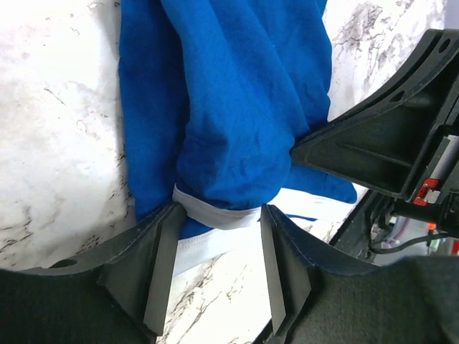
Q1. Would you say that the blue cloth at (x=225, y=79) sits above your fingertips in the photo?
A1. yes

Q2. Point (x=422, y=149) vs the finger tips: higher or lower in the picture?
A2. higher

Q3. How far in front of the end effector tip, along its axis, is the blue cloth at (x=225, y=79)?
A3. 0.032 meters

